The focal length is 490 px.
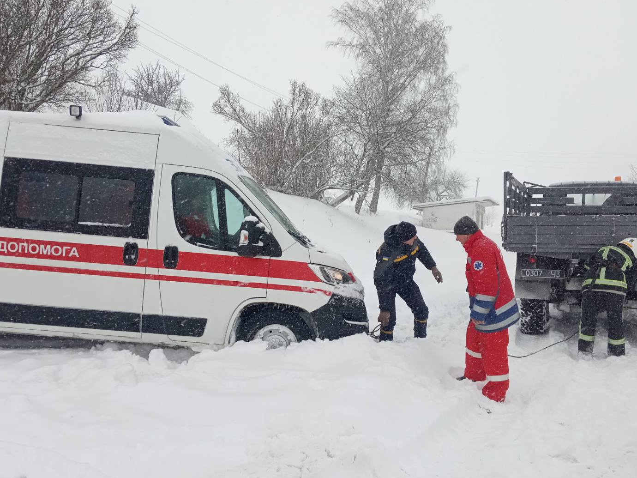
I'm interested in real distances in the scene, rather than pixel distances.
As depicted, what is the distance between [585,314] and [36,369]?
579 centimetres

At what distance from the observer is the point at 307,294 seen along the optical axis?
15.1ft

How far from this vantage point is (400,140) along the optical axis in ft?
69.8

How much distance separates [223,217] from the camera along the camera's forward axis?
4637 mm

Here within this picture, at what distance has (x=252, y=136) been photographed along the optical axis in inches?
782

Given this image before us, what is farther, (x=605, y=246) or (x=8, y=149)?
(x=605, y=246)

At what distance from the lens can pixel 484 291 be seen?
14.8 feet

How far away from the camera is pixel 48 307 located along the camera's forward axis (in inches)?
179

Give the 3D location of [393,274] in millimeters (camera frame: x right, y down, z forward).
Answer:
(942, 438, 6085)

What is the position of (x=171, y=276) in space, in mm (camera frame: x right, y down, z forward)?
(-1376, 353, 4538)

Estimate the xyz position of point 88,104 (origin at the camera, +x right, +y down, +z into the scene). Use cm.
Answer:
(-1102, -643, 2336)

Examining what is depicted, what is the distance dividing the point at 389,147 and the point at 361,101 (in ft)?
7.67

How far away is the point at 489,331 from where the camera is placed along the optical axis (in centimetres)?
445

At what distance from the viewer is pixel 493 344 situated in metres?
4.40

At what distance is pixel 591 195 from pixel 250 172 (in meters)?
13.6

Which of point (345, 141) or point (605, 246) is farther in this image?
point (345, 141)

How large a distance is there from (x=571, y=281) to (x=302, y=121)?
15.2m

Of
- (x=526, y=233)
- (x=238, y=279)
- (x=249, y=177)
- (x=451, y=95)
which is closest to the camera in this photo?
(x=238, y=279)

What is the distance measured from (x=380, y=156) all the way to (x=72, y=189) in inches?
701

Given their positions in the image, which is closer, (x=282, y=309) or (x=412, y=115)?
(x=282, y=309)

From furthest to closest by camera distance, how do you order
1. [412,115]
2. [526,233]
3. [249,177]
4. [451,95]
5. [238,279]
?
[451,95], [412,115], [526,233], [249,177], [238,279]

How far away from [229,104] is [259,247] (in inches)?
661

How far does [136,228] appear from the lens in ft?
15.0
